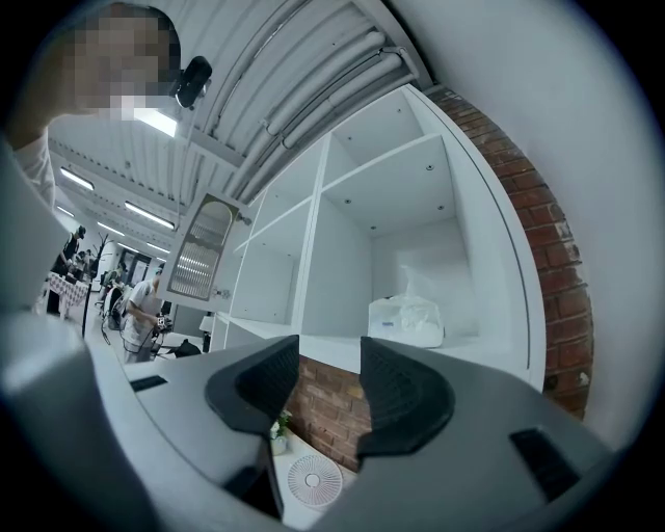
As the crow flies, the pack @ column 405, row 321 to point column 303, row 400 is 65 centimetres.
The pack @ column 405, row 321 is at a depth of 18 centimetres.
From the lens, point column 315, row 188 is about 36 centimetres away.
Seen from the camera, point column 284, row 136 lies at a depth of 104 centimetres.
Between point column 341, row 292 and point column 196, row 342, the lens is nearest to point column 341, row 292.
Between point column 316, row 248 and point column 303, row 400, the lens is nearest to point column 316, row 248.
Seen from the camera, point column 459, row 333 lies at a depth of 27 centimetres.
